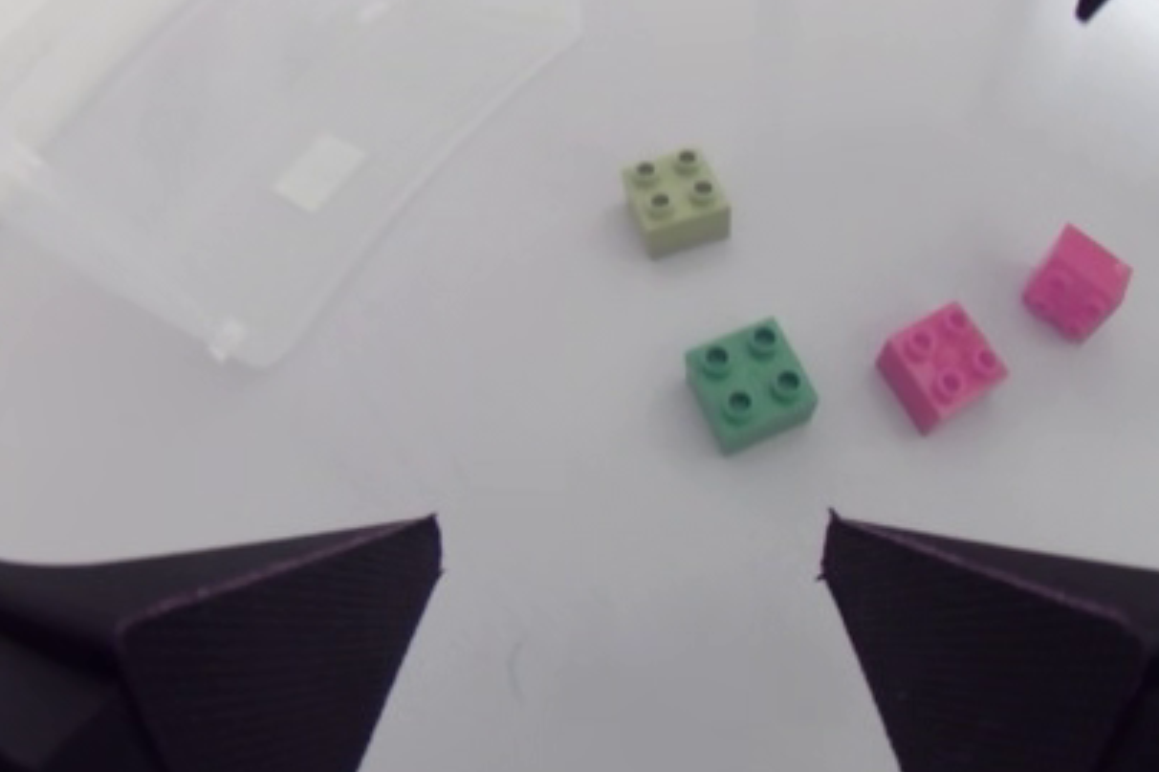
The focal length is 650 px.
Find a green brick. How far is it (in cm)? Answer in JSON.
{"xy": [750, 383], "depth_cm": 19.3}
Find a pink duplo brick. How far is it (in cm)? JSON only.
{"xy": [939, 365], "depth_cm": 19.0}
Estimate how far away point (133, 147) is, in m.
0.33
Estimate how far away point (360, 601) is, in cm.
7.9
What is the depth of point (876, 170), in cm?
24.4
